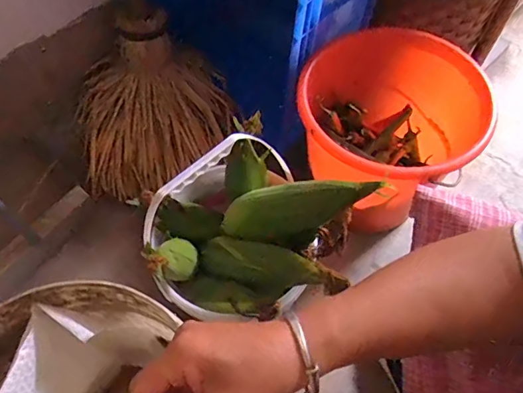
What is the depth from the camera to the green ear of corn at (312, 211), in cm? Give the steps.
Opposite edges: (223, 217), (384, 186)
Real span across the line of sight ≈ 21.7 cm
Span in the image = √((384 - 223)² + (217 - 186)²) = 164 px
Focal length ≈ 450 px
Depth = focal length · real span / span in the image = 450 · 21.7 / 164 = 59.5 cm
